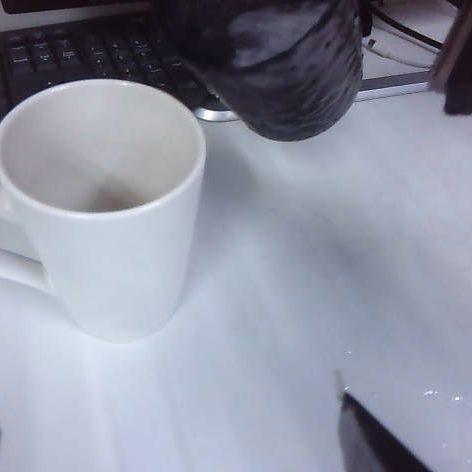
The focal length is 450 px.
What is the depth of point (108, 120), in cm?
22.1
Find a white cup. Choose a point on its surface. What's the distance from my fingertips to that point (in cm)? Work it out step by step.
Where the fingertips would meet: pixel (163, 415), depth ≈ 9.5 cm
White cup: pixel (97, 159), depth ≈ 23.6 cm
Forward = object depth - fingertip depth = 23.6 - 9.5 = 14.1 cm
Right of the fingertips ≈ -4.8 cm
Down from the fingertips ≈ -7.6 cm
Total distance = sqrt(forward^2 + right^2 + down^2) = sqrt(14.1^2 + (-4.8)^2 + (-7.6)^2) = 16.7 cm
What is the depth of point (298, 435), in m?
0.239
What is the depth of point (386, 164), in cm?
36.7
